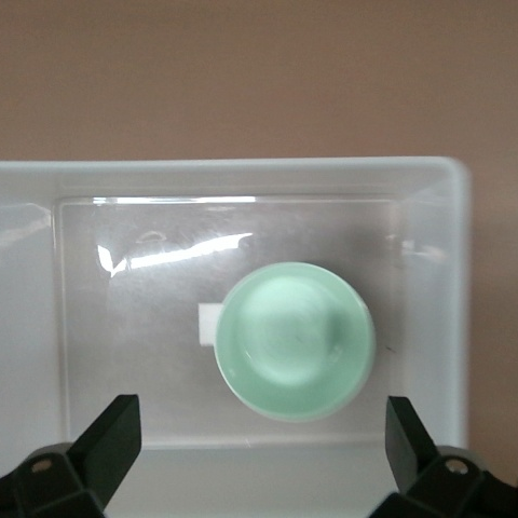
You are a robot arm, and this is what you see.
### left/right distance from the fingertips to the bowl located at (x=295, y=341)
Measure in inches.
right 0.6 in

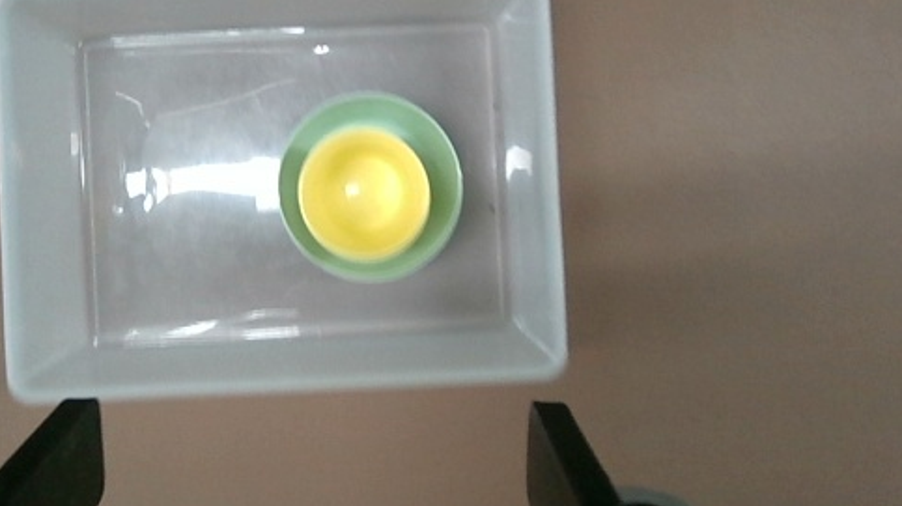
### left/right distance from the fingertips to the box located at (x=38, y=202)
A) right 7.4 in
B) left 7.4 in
B

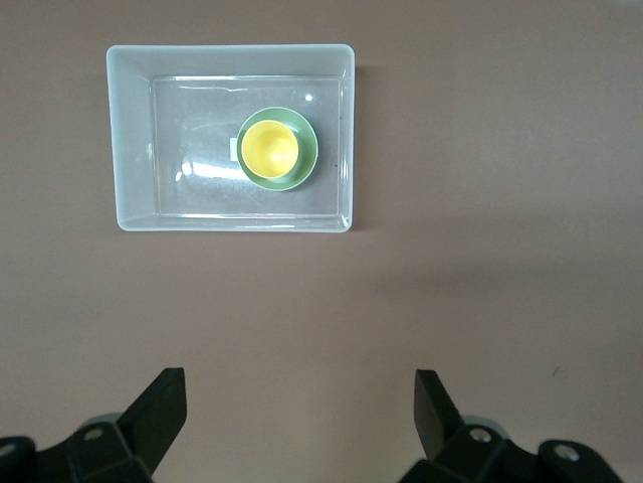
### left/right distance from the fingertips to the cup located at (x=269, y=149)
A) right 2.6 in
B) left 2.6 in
B

